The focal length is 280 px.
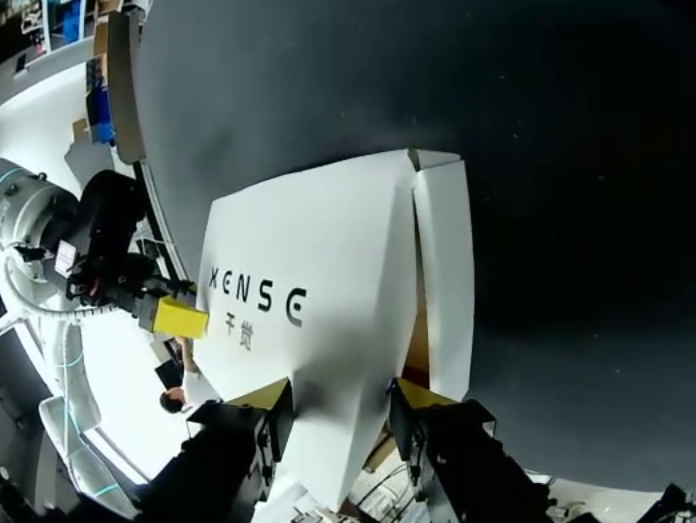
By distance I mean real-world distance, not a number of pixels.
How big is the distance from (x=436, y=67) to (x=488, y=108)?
30mm

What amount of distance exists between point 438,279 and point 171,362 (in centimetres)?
346.8

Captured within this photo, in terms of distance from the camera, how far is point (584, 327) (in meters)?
0.09

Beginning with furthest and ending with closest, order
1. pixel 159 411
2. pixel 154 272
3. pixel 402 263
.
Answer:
pixel 159 411 → pixel 154 272 → pixel 402 263

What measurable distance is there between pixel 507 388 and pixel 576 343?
0.05 metres

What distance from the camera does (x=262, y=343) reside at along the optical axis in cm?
13.6

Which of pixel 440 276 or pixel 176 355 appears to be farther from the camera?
pixel 176 355

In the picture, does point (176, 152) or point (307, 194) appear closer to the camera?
point (307, 194)

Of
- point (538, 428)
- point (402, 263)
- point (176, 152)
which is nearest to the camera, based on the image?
point (402, 263)

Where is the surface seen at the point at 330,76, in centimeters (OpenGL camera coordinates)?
(-1.0, 10.6, -13.6)

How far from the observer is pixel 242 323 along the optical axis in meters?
0.15

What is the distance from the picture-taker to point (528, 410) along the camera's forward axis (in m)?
0.12

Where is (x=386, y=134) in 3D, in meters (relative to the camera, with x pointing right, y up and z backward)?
(0.019, 0.064, -0.131)

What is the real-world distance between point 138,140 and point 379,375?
6.060ft

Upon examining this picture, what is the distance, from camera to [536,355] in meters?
0.11

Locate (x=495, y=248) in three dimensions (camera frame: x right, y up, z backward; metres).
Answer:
(0.066, 0.007, -0.115)

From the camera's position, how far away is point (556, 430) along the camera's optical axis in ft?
0.37

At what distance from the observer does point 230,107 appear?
215mm

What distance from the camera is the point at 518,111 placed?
0.08 meters

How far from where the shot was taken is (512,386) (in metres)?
0.13

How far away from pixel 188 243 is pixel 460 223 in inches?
20.65
